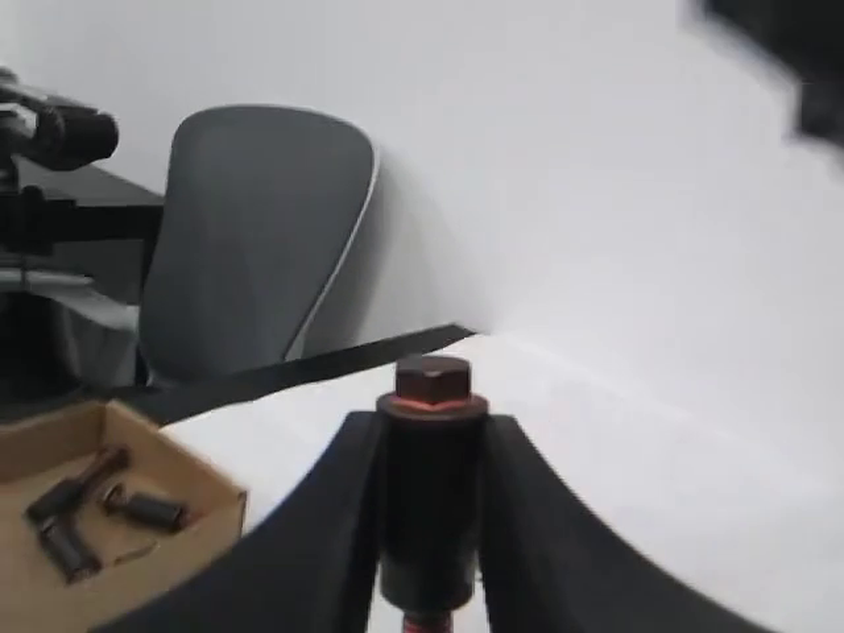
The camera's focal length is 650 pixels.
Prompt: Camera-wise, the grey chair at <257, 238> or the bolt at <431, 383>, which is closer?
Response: Going with the bolt.

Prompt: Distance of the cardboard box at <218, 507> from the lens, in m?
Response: Its depth is about 0.42 meters.

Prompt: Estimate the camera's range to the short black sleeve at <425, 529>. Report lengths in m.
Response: Approximately 0.11 meters.

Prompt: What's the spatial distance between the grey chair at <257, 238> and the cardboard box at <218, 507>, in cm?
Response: About 63 centimeters apart.

